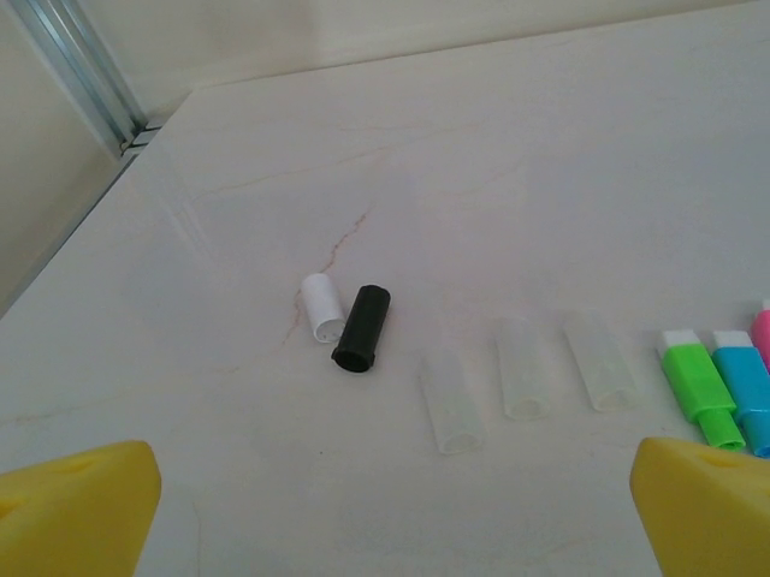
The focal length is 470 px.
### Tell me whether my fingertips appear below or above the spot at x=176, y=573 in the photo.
above

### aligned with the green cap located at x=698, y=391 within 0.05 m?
no

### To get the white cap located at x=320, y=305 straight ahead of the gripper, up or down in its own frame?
down

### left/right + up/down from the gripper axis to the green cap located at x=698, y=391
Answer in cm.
right 9.8 cm, down 2.3 cm

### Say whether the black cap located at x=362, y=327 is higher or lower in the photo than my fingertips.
higher

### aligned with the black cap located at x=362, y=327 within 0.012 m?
no

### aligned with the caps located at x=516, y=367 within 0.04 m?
no

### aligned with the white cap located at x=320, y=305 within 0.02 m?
no

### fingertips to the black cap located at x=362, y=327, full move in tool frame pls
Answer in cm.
left 1.2 cm, down 2.6 cm, forward 9.8 cm

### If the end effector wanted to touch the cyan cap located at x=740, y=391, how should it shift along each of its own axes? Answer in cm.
right 11.0 cm, down 2.2 cm, forward 5.1 cm

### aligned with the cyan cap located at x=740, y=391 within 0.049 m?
no

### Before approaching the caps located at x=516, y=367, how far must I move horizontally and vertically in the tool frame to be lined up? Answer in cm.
right 4.8 cm, down 3.4 cm

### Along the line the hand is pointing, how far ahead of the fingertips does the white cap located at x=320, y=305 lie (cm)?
approx. 11.4 cm

